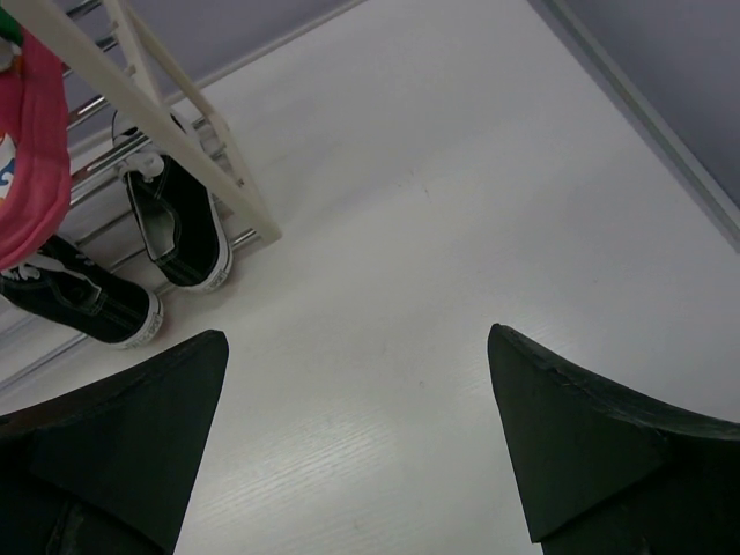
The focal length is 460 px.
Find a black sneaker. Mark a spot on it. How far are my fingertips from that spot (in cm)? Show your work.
Where the fingertips would meet: pixel (356, 340), depth ≈ 14.9 cm
Black sneaker: pixel (58, 286), depth ≈ 41.5 cm
Ahead = object depth − fingertip depth = 41.5 − 14.9 = 26.6 cm
Right of the fingertips ≈ -28.3 cm
Down from the fingertips ≈ -1.4 cm
Total distance = √(ahead² + right² + down²) = √(26.6² + (-28.3)² + (-1.4)²) = 38.9 cm
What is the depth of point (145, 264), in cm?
51.4
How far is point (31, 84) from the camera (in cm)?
31.1
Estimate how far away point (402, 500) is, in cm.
37.4
